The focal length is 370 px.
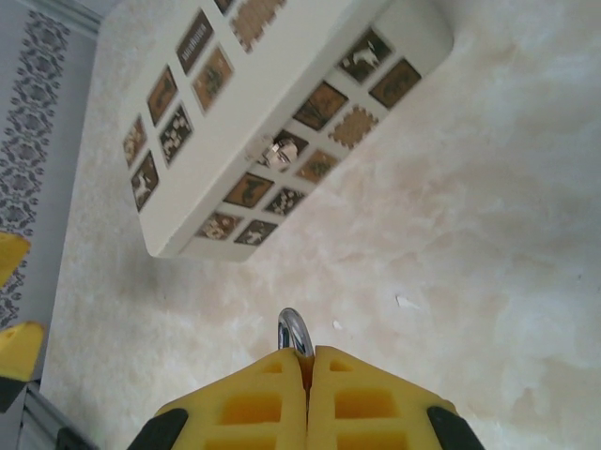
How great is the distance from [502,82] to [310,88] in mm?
108

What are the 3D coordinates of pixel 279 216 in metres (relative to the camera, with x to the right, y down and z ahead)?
(-0.017, -0.010, 0.293)

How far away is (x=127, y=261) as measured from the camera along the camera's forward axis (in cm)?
48.2

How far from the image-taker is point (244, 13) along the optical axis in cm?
23.3

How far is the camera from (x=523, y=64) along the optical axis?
199mm

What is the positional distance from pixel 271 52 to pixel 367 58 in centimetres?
5.4

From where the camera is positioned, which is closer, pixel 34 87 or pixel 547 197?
pixel 547 197

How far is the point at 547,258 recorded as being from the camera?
17.8 centimetres

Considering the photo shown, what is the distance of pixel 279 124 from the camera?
21.4cm

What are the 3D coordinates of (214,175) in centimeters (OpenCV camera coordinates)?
(-5.3, -3.3, 23.0)

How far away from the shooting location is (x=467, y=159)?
0.211 m

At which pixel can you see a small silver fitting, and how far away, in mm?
(272,153), 232 mm

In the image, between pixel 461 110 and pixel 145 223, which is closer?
pixel 461 110

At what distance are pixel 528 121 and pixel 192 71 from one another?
219mm

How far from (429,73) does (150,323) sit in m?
0.374

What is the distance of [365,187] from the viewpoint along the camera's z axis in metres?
0.255

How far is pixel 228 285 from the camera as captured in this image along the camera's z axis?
33.6cm

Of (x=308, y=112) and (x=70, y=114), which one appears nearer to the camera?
(x=308, y=112)
